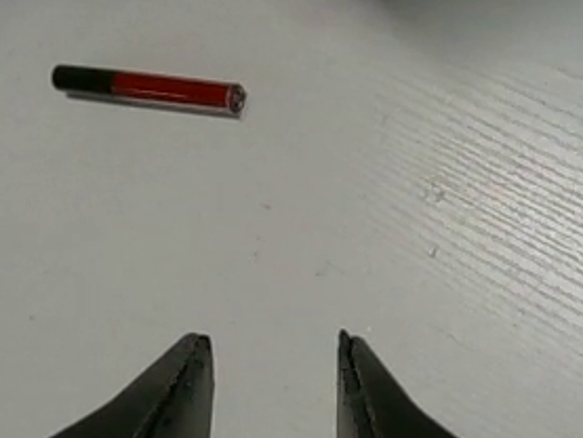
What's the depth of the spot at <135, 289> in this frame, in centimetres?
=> Roughly 37.5 cm.
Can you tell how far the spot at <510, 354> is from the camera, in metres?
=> The spot at <510, 354> sits about 0.298 m away.
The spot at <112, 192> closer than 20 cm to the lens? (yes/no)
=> No.
